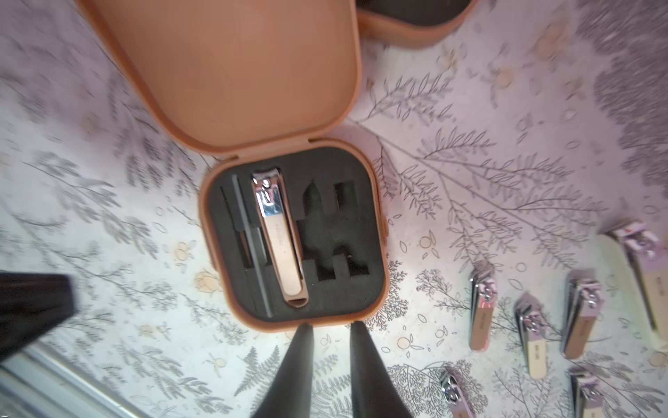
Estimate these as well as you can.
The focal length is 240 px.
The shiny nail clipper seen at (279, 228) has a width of 2.0 centimeters.
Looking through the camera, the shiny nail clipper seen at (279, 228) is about 14.3 centimeters away.
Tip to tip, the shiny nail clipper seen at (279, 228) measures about 8.7 centimeters.
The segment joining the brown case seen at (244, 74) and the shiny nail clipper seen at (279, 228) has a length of 8.0 centimeters.
